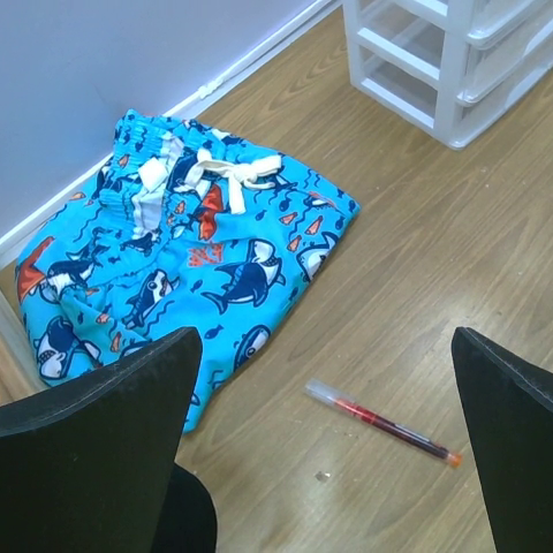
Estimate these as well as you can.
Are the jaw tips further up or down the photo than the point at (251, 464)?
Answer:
up
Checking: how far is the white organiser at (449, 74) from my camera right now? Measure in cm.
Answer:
41.5
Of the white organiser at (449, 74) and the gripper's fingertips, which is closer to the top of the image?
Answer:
the white organiser at (449, 74)
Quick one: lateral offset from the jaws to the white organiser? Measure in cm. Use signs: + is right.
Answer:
10.4
